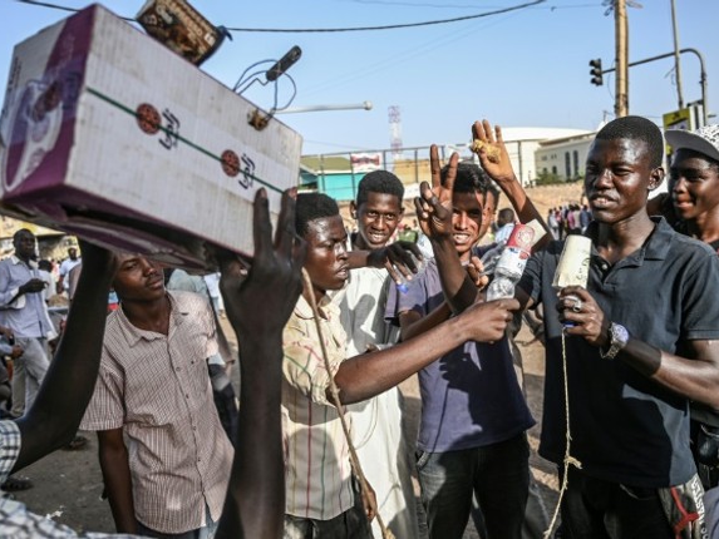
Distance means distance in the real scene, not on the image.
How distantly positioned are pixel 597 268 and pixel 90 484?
15.9 feet

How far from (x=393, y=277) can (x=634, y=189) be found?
46.3 inches

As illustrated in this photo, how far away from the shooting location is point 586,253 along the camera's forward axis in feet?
7.24

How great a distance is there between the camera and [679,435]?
2.30 meters

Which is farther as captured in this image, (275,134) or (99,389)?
(99,389)

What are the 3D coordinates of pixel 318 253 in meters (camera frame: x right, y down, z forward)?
(-0.18, -0.07, 2.65)

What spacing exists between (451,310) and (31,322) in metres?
5.66

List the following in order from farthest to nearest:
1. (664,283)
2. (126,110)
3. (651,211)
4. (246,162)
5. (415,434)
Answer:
(415,434), (651,211), (664,283), (246,162), (126,110)

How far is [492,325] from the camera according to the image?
2219 mm

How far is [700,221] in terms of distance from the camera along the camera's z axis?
3205 mm

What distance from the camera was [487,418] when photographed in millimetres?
2943

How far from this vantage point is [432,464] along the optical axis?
296 centimetres

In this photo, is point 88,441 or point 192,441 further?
point 88,441

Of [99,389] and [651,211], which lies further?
[651,211]

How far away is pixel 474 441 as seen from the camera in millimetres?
2910

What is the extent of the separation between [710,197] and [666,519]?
1.74 m

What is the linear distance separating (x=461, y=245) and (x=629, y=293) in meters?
1.19

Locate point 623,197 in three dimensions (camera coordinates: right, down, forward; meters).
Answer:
(1.05, -0.29, 2.40)

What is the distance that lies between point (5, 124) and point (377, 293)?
2546 mm

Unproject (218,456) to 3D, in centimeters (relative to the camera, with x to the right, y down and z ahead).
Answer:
(-63, 84, 268)

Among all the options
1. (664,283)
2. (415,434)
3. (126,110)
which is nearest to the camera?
(126,110)

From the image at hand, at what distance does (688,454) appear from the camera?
2.31m

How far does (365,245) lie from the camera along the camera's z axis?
405 centimetres
